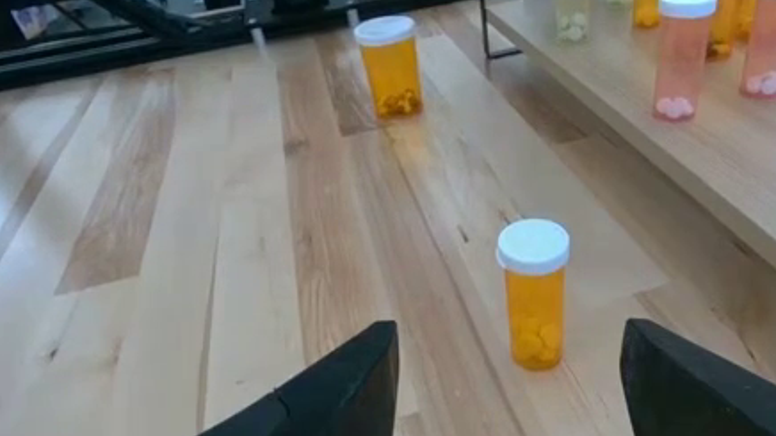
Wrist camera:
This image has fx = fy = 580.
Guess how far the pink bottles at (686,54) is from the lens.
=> 291 mm.
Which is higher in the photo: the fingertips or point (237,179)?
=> Point (237,179).
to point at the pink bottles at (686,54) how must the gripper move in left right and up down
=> Right by 103 mm, up by 45 mm.
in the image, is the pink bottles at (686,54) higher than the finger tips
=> Yes.
